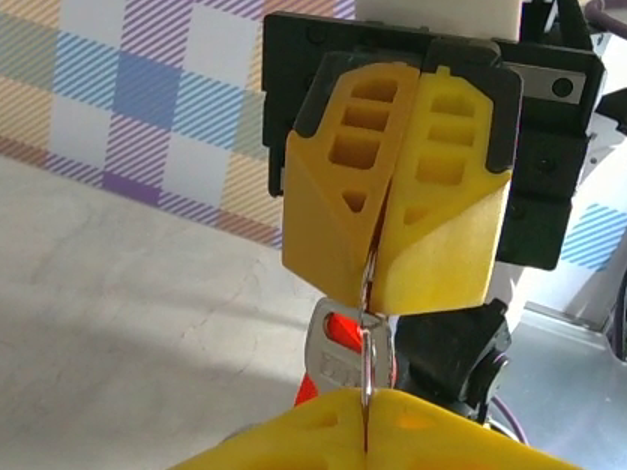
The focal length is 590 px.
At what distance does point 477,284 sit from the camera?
0.129m

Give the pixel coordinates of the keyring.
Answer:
(371,349)

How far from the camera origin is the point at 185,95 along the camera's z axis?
2.603 ft

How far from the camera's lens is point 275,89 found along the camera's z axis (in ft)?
0.594

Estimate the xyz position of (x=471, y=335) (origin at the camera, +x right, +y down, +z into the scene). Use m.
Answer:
(0.118, 0.074, 0.434)

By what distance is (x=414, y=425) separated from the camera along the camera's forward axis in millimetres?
79

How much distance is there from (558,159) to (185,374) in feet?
1.402

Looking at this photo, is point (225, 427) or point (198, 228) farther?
point (198, 228)

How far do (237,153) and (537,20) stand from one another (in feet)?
1.946

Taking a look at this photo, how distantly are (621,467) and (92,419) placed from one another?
47.7 centimetres

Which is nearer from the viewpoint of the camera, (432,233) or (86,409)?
(432,233)

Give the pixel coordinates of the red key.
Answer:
(327,361)

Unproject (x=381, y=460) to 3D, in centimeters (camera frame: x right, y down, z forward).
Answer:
(0.8, 2.7, 7.0)

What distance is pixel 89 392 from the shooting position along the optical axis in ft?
1.602

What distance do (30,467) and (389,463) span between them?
422mm

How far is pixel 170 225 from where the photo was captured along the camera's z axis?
0.746 metres

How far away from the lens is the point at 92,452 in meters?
0.441

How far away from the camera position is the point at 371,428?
78 millimetres

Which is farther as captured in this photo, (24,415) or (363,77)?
(24,415)
